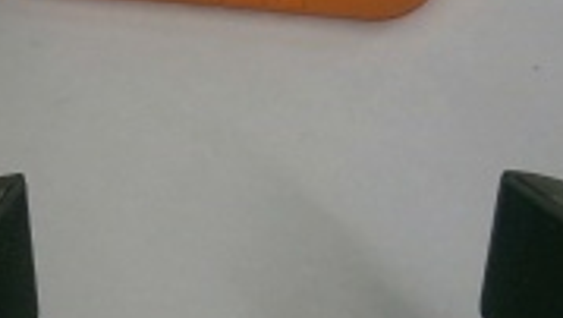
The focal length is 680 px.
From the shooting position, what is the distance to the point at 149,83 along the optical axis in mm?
200

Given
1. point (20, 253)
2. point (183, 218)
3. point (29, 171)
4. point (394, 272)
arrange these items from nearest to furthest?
point (20, 253) → point (394, 272) → point (183, 218) → point (29, 171)

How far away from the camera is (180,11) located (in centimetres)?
21.4

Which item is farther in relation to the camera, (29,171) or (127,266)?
(29,171)

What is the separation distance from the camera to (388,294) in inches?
5.75

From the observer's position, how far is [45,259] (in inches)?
6.85

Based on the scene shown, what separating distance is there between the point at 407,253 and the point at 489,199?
0.069 ft

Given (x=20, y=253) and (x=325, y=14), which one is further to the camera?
(x=325, y=14)

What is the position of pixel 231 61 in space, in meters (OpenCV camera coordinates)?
(-0.015, -0.027, 0.197)

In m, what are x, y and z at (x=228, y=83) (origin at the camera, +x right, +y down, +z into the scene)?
(-0.015, -0.020, 0.192)

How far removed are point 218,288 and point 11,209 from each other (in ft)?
0.242

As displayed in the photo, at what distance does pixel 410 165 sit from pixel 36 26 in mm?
139

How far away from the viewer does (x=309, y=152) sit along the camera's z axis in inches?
6.77

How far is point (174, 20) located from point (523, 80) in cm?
10.2

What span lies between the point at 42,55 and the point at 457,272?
0.149m

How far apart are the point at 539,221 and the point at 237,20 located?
0.132m

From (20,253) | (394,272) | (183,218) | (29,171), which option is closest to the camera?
(20,253)

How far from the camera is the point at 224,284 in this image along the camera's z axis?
15.7 centimetres

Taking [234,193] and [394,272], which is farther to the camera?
[234,193]

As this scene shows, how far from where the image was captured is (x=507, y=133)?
16.1 centimetres

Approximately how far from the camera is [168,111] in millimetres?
192

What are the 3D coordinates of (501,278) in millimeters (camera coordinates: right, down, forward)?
(32, 17, 101)

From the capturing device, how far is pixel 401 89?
0.176 m
